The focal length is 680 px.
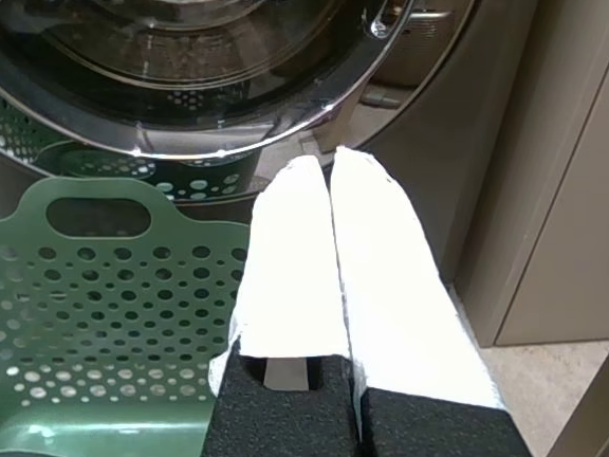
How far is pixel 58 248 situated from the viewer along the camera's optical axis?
26.59 inches

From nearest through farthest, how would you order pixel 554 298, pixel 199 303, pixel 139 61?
pixel 139 61, pixel 199 303, pixel 554 298

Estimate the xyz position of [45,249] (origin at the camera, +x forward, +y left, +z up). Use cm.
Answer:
(67.9, 26.0, -2.0)

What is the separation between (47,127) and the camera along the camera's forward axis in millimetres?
626

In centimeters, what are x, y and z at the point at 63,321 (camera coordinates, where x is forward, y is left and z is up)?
(74.0, 26.3, -10.0)

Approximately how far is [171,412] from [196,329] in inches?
5.61

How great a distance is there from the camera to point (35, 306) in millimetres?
721

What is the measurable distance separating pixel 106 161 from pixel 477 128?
0.384 meters

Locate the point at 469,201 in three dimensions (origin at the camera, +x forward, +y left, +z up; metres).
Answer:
(0.824, -0.195, 0.033)

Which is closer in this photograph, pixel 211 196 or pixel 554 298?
pixel 211 196

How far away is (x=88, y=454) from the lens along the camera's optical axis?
0.816 meters

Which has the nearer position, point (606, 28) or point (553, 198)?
point (606, 28)

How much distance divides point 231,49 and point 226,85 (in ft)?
0.120

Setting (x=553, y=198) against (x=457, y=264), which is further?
(x=457, y=264)

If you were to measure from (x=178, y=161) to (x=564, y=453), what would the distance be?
1.380 feet

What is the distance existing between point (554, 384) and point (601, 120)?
0.406 metres

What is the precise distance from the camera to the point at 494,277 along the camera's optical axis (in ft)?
2.955

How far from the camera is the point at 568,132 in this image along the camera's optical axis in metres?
0.714

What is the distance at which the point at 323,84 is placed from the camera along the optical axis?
646 mm

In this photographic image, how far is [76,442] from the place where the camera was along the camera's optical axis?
0.824 m

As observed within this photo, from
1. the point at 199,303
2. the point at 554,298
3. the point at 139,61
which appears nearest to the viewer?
the point at 139,61

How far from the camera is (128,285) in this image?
716mm

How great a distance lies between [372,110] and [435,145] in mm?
94
